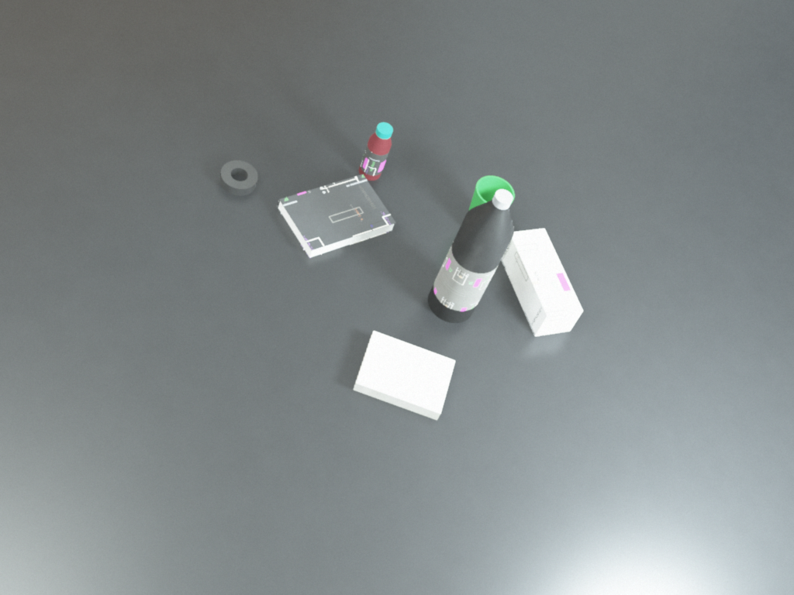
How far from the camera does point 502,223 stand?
2071 millimetres

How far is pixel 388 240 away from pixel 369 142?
0.188m

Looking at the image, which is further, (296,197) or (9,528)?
(296,197)

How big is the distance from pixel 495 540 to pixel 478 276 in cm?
44.8

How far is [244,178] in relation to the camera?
2.342 metres

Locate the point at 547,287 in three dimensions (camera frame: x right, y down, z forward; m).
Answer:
(0.275, -0.018, 2.282)

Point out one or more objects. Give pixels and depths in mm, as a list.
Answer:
- box [405, 375]: 2148 mm

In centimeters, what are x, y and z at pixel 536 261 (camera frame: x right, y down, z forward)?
(25.7, -6.7, 231.2)

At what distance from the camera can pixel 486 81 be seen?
8.733 ft

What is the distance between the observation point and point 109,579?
1.839m

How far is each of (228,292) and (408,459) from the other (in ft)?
1.414

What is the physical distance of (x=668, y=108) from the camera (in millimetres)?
2759

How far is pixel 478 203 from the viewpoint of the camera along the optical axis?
232.1 centimetres

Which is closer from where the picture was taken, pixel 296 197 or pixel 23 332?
pixel 23 332

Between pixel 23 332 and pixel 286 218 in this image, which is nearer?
pixel 23 332

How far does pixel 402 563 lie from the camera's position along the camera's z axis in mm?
1971

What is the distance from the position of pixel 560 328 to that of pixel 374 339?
0.362 meters

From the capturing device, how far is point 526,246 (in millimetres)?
2327
